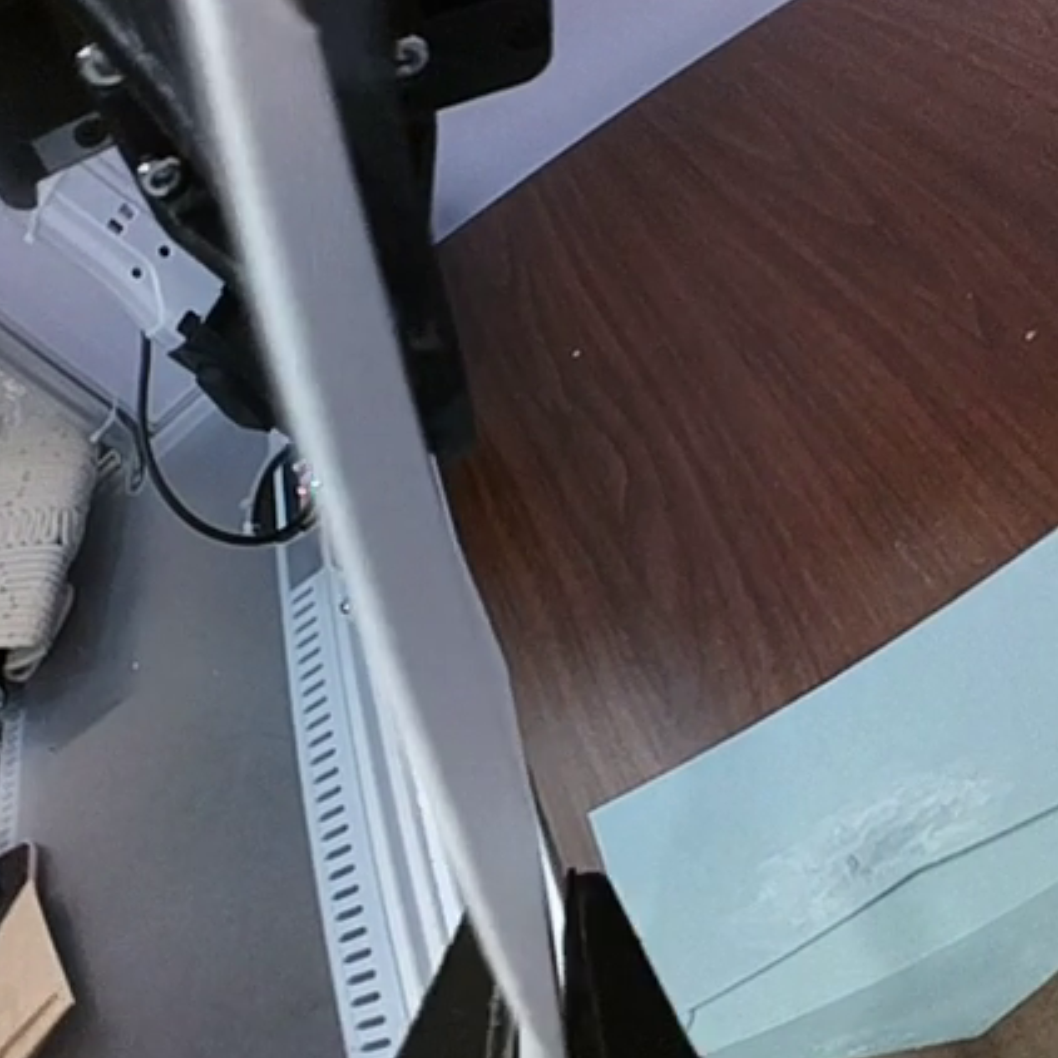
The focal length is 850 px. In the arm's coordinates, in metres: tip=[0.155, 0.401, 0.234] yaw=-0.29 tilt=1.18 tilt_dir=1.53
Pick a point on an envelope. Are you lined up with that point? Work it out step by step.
Envelope: pixel (858, 878)
Going straight down, the gripper lands at: (876, 972)
Gap right in the picture ≈ -0.001 m
Gap up in the picture ≈ 0.035 m
Picture right, in the arm's axes = (cos(yaw), sin(yaw)) = (cos(-0.29), sin(-0.29)) = (0.958, -0.286)
Picture up, in the arm's axes = (-sin(yaw), cos(yaw)) = (0.286, 0.958)
Move = gap right * picture right + gap up * picture up = -0.001 * (0.958, -0.286) + 0.035 * (0.286, 0.958) = (0.009, 0.034) m
Goal = tip + move = (0.155, 0.401) + (0.009, 0.034) = (0.164, 0.435) m
Distance to move = sqrt(0.009^2 + 0.034^2) = 0.035 m
Lined up (within 0.02 m)? 0.035 >= 0.02, so no
